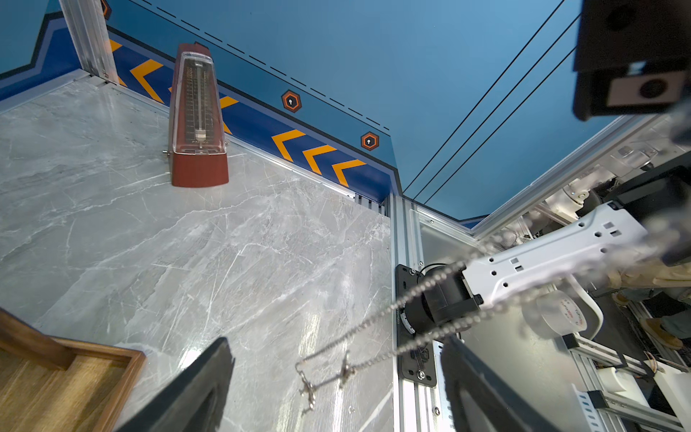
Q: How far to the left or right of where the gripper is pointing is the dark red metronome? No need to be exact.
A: 22 cm to the left
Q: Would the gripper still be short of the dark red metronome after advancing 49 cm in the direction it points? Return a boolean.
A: False
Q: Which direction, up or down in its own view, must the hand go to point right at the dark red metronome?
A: Up
